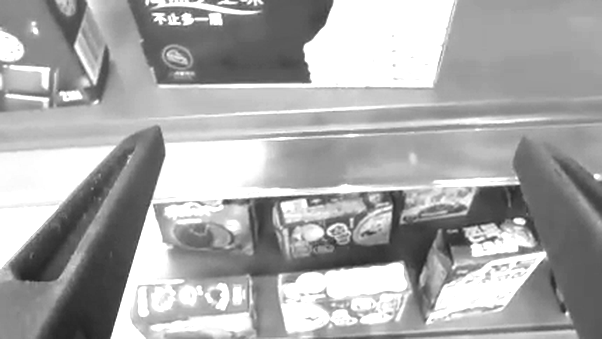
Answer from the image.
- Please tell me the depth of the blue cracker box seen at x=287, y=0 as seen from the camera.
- Approximately 209 mm
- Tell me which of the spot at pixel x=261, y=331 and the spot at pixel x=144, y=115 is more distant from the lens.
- The spot at pixel x=261, y=331
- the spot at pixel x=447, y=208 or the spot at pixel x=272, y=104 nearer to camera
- The spot at pixel x=272, y=104
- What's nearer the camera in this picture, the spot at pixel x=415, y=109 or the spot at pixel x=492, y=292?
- The spot at pixel x=415, y=109
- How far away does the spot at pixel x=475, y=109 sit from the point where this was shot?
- Approximately 243 mm
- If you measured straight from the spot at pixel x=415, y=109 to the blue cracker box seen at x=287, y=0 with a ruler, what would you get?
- Approximately 86 mm
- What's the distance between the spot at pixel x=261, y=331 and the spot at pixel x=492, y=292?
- Approximately 273 mm
